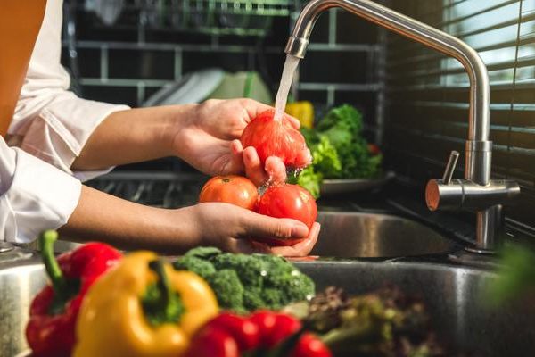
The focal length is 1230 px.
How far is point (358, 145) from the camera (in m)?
1.829
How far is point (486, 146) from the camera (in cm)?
124.6
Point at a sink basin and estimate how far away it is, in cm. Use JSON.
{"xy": [375, 236], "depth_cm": 160.9}
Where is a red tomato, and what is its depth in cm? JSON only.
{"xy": [275, 140], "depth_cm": 138.3}
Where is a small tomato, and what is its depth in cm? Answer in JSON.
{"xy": [288, 207], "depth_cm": 133.1}
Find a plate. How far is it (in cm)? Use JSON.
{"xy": [188, 88], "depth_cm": 218.8}
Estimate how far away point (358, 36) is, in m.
2.331
